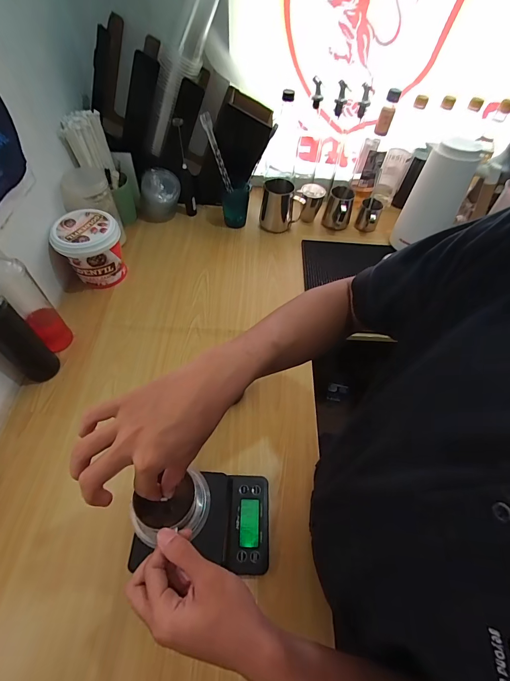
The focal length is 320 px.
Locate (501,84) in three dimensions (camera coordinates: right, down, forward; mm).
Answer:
(579, -599, 754)

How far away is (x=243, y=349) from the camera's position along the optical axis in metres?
0.318

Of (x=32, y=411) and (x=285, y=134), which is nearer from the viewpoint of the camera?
(x=32, y=411)

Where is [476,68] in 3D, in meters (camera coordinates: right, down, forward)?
(0.507, -0.624, 0.737)

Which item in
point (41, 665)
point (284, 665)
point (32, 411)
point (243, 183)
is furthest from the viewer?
point (243, 183)

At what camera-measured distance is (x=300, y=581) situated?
454 mm

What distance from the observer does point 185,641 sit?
26.5cm

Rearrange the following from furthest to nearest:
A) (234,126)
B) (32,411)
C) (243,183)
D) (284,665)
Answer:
1. (243,183)
2. (234,126)
3. (32,411)
4. (284,665)

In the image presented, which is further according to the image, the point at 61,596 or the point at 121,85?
the point at 121,85

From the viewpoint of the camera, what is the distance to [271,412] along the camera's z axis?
23.65 inches

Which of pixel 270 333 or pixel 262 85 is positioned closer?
pixel 270 333

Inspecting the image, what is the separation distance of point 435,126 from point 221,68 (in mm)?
548

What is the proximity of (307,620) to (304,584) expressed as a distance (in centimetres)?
3.9

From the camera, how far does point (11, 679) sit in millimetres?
380

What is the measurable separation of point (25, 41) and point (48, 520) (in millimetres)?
847

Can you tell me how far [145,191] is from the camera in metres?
0.842

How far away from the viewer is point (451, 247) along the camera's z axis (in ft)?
0.948

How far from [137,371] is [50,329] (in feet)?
0.585

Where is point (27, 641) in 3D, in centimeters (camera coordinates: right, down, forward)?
(-28.1, 37.2, 39.8)

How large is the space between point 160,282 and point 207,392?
1.784 feet

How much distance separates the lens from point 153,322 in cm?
69.7

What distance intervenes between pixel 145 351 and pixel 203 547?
1.234 feet

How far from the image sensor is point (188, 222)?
880mm
